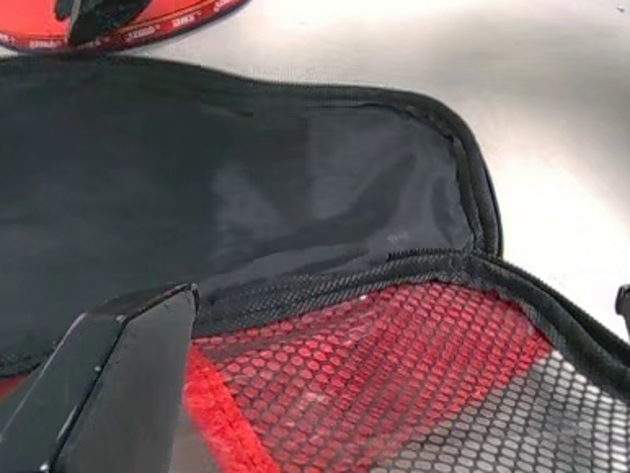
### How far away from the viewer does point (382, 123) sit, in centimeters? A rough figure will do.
Approx. 28 cm.

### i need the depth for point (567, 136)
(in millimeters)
Approx. 287 mm.

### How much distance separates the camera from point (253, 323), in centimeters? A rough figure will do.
Approx. 20 cm.

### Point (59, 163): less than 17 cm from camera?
No.

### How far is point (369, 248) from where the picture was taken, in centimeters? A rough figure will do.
Approx. 23 cm.

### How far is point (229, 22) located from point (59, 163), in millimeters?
Approx. 139 mm.

